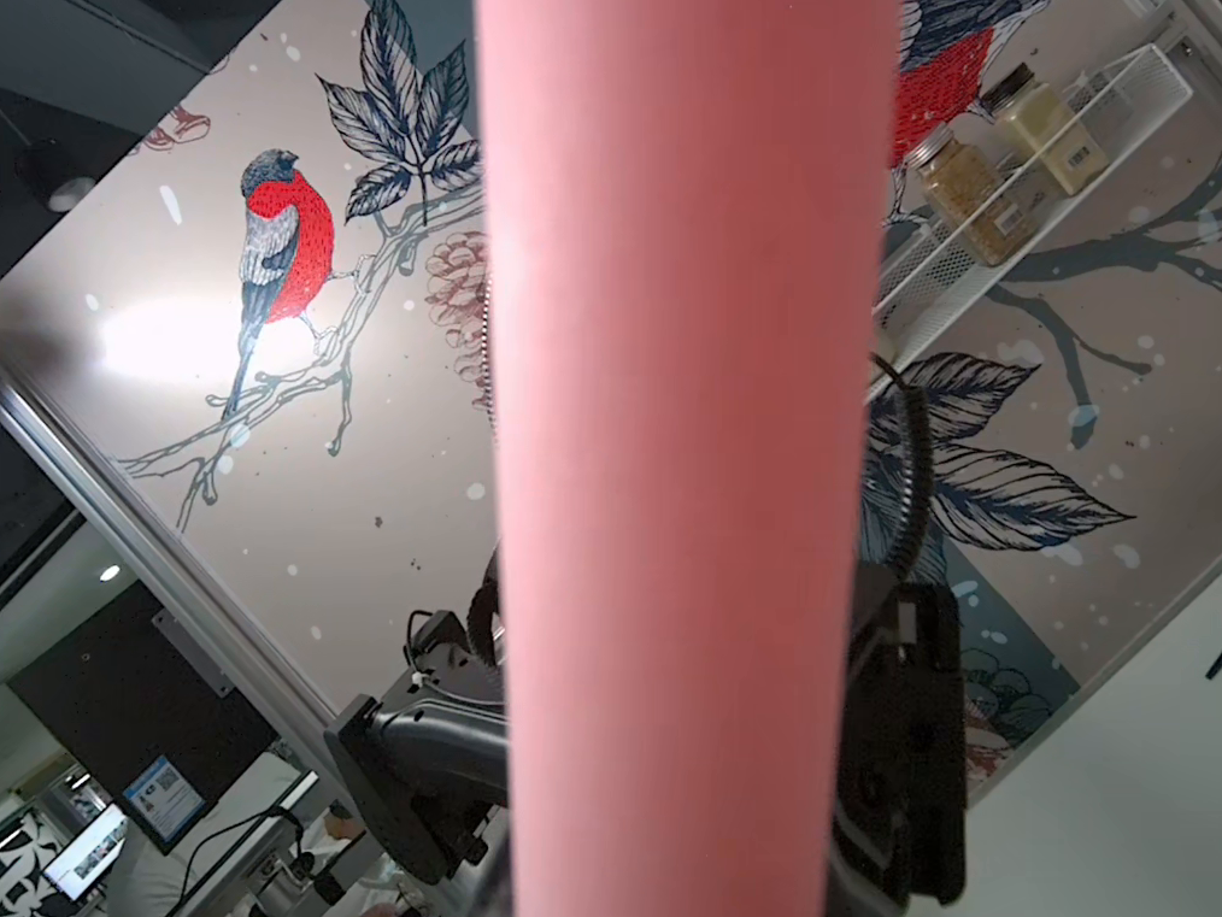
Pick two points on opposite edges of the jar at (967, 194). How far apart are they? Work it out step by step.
Real size ≈ 11.4 cm
Edges: (921, 144), (1018, 249)
Size in the image = √((1018 - 921)² + (249 - 144)²) = 143 px
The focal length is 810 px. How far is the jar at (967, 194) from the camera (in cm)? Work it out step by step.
Distance = focal length × real size / size in the image = 810 × 11.4 / 143 = 64.6 cm
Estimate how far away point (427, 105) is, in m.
0.783
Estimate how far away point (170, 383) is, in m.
0.791
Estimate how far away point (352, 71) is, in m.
0.782
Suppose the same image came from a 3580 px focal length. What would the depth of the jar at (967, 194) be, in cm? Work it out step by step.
Distance = focal length × real size / size in the image = 3580 × 11.4 / 143 = 285.4 cm
